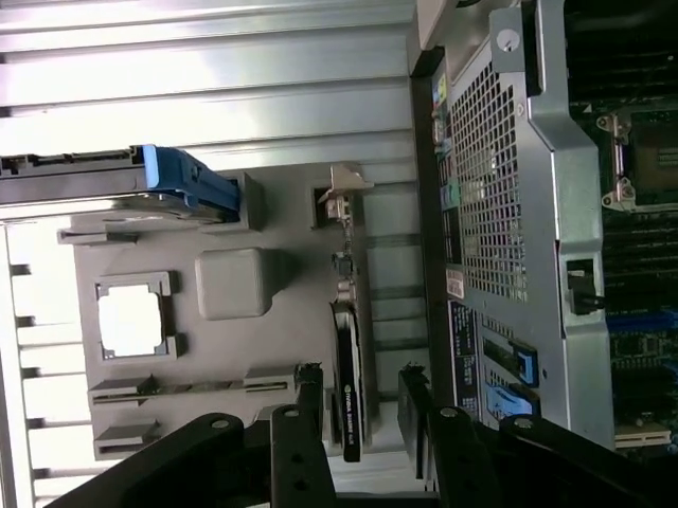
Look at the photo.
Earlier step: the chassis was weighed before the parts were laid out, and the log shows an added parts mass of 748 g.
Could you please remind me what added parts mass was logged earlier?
748 g.

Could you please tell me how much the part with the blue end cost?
I can't tell its price from the photo.

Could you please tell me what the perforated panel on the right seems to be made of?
It seems to be made of metal.

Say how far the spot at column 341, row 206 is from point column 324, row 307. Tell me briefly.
The distance is about 10.1 cm.

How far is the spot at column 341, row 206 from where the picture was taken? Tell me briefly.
I'd say 23.4 cm.

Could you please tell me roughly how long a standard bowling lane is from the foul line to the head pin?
It is about 18.3 metres, or 60 feet, long.

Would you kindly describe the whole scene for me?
A black gripper reaches in from the bottom edge over a ribbed, silvery work surface. A grey fixture holds several computer parts, including a slim black card and a part with a blue end. On the right is an open metal computer chassis with a perforated panel and circuit boards inside.

